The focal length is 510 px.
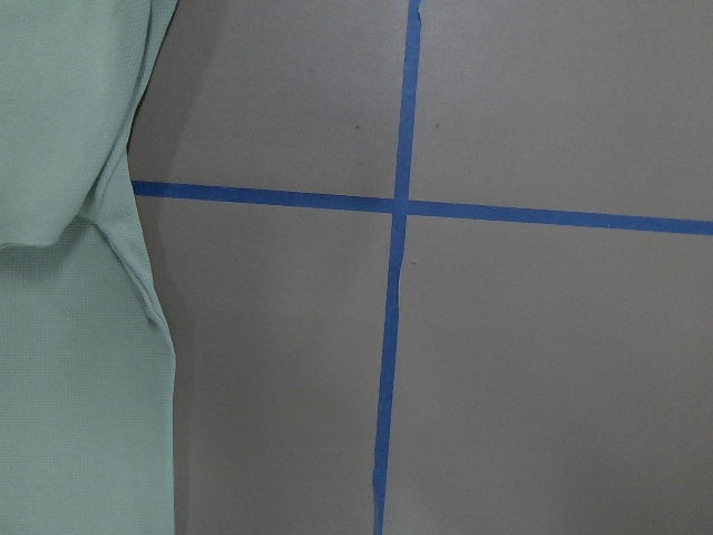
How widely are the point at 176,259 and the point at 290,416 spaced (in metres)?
0.132

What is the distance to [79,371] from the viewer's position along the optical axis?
34.4 centimetres

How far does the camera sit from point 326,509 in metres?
0.358

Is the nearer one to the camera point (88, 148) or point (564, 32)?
point (88, 148)

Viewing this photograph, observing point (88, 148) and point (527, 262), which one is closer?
point (88, 148)

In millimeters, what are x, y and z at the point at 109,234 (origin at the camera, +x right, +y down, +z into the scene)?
(-160, -20, 332)

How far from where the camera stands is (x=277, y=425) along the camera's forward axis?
35.5 centimetres

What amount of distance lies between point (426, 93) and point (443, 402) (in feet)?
0.704

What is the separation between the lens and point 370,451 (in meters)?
0.359

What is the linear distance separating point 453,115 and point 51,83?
268 mm

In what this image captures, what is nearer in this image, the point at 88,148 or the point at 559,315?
the point at 88,148

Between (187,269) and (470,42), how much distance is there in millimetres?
247

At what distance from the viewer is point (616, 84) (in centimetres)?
35.9

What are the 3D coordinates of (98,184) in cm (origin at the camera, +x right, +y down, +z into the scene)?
(-16.6, -5.2, 32.9)

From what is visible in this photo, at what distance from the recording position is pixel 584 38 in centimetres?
35.7

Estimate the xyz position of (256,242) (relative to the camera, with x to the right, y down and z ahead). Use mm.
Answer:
(-69, -16, 350)

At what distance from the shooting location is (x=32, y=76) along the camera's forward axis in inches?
13.29

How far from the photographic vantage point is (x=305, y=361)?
35.4 cm

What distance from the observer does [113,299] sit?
1.128ft

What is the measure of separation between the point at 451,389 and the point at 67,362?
0.261 meters

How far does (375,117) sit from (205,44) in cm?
12.4
